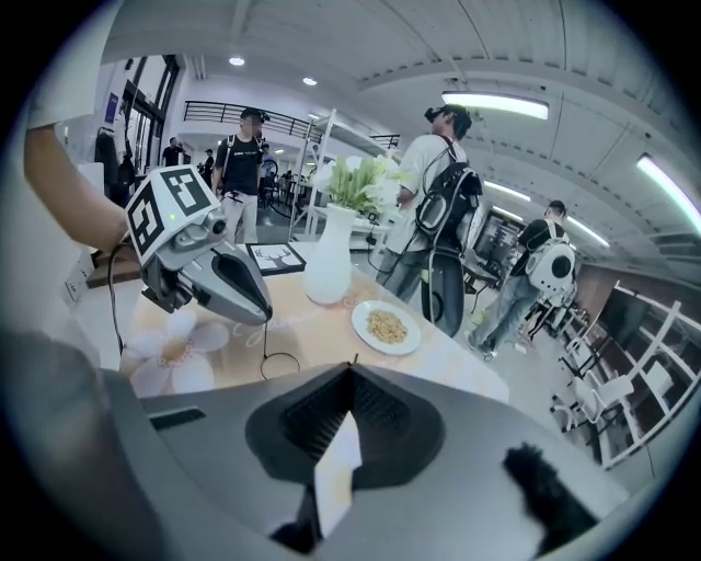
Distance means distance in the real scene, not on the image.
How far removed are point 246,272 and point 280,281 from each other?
21.5 cm

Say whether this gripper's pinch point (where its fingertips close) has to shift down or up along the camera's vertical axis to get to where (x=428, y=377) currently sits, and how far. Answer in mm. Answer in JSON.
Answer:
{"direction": "down", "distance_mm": 117}

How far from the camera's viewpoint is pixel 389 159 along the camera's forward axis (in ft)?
0.741

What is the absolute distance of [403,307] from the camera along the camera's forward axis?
1.393 ft

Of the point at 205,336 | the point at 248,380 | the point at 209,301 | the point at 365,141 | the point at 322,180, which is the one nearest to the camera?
the point at 209,301

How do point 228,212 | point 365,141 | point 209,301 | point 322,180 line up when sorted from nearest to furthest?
point 209,301 < point 322,180 < point 228,212 < point 365,141

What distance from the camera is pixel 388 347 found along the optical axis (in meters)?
0.285

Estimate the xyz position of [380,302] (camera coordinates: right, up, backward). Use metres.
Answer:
(0.063, -0.053, -0.399)

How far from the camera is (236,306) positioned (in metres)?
0.137

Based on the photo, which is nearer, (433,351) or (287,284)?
(433,351)

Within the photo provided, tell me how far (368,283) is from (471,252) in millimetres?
3602

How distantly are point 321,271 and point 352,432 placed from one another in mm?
262

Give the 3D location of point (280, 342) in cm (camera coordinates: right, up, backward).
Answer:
(-12.0, -9.9, -24.4)

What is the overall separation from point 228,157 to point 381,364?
6.088 ft

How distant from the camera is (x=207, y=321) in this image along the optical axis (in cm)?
22.2

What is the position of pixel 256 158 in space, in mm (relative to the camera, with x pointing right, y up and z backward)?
(-880, 1106, -1140)

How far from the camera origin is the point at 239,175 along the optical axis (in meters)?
1.158

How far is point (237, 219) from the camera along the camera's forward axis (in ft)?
4.563

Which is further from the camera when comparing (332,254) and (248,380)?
(332,254)

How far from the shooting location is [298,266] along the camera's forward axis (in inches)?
17.82

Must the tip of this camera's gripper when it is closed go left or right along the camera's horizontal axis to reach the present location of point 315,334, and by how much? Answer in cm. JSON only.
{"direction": "left", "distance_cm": 6.2}

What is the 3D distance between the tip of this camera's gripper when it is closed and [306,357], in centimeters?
15.9

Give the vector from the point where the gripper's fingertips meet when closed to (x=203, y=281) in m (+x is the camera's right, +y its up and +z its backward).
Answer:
(-0.133, 0.054, -0.014)

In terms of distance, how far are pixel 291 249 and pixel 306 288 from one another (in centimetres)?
26.5

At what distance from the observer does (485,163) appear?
106.35 inches

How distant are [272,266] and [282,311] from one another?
0.538 feet

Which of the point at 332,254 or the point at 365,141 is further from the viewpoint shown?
the point at 365,141
